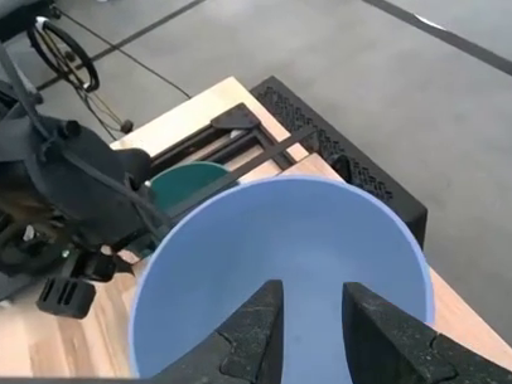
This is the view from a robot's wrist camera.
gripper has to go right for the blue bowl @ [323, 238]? yes
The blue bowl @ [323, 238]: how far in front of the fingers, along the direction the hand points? 0.141 m
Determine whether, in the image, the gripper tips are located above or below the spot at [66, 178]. below
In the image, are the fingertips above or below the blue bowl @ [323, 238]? below
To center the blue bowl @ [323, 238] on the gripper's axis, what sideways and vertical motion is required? right 0.018 m / down 0.039 m
